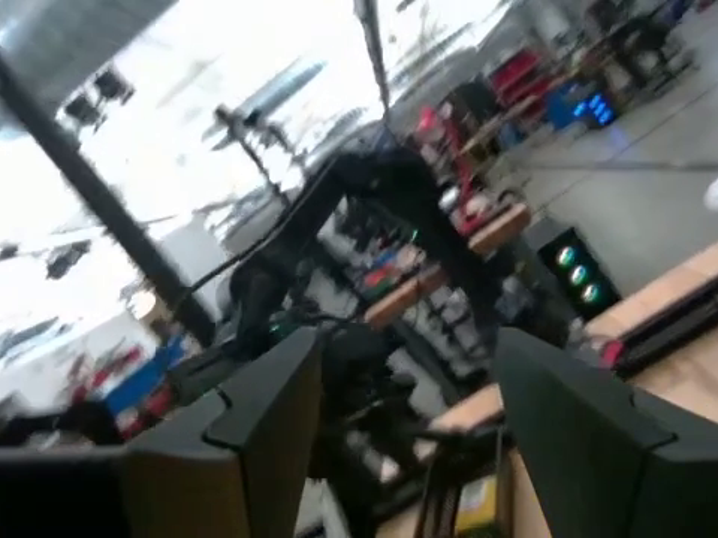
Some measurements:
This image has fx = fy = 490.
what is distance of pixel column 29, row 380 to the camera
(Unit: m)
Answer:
It's roughly 4.255 m from the lens.
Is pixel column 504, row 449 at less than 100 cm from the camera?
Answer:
yep
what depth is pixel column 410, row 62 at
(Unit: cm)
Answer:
Its depth is about 466.1 cm.
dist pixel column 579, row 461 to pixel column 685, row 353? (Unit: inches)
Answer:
Best guess: 25.2 in.
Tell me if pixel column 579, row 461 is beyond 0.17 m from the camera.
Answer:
nope
